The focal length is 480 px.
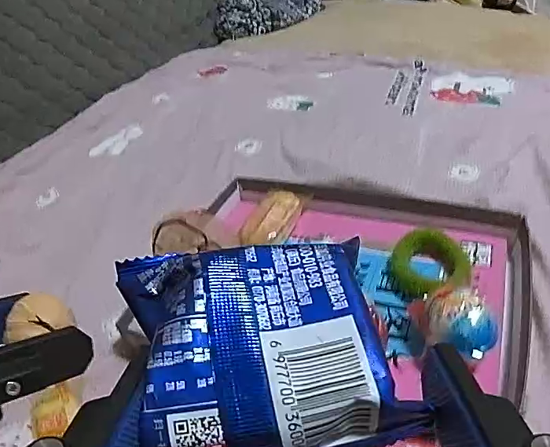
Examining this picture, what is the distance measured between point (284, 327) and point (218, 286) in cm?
1.9

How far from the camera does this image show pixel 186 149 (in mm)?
638

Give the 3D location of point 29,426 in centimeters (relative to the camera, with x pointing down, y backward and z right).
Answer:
(15.0, -30.5, -18.5)

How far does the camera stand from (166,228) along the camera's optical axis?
1.302 ft

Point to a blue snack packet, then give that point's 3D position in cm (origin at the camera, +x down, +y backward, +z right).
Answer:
(261,370), at (3.0, -9.7, -0.3)

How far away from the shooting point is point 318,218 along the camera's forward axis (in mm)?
492

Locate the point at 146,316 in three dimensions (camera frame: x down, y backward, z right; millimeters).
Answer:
(24, -118, -33)

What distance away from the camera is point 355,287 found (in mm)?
111

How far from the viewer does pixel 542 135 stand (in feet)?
1.886

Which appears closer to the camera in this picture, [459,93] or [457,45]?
[459,93]

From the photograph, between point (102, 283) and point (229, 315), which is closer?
point (229, 315)

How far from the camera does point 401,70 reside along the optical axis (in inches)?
32.52

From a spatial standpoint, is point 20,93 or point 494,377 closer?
point 494,377

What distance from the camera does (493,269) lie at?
397 mm

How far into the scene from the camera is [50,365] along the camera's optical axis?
150 mm

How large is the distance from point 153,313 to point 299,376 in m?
0.042

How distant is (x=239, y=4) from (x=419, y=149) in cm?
93.3

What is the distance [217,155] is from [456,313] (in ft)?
1.300
